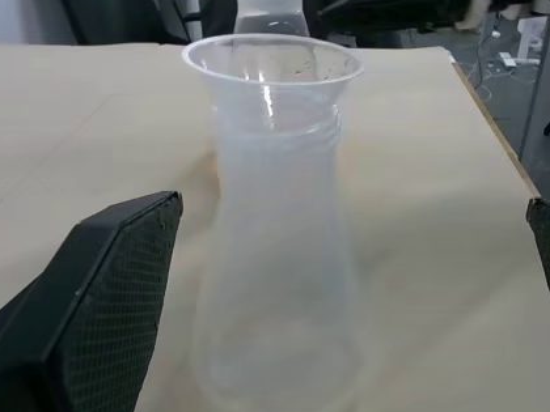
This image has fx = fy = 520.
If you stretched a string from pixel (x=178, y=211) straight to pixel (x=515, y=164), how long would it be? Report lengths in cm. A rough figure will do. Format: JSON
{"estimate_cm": 34}
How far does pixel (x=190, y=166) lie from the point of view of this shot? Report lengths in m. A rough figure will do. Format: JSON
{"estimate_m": 0.40}
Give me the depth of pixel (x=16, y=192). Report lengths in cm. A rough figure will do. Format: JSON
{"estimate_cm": 37}
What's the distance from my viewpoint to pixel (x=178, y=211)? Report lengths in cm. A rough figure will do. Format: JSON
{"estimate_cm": 10}
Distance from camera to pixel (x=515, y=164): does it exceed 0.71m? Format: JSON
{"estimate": false}
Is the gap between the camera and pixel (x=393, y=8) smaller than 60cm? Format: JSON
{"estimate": true}
